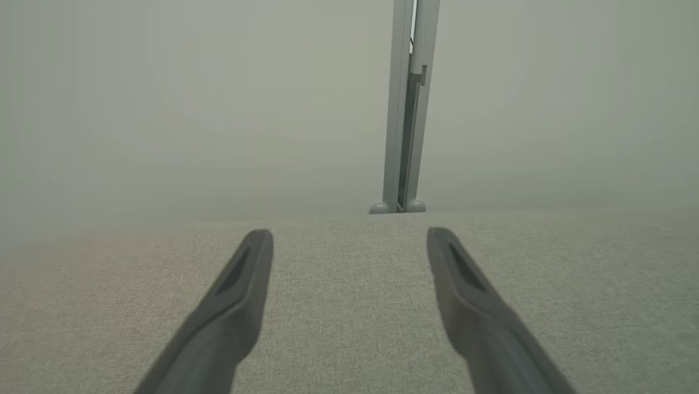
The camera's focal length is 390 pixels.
farther of the surface at column 587, row 377 and the surface at column 197, row 153:
surface at column 197, row 153
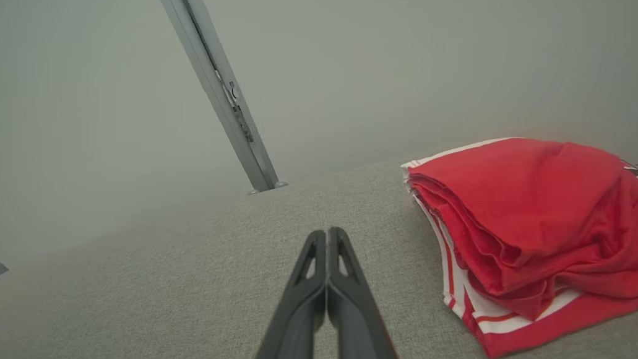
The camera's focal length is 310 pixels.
farther of the surface at column 331, row 161 and the surface at column 148, row 317:
surface at column 331, row 161
